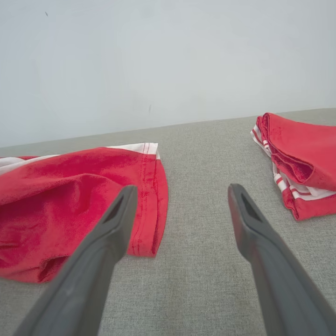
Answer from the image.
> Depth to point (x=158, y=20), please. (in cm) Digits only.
54.4
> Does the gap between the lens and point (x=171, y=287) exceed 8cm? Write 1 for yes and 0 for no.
1
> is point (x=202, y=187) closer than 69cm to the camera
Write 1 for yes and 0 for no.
1
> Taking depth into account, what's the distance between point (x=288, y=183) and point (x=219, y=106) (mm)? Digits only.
430
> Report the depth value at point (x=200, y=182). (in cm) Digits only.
28.7
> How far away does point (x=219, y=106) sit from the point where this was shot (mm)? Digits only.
622
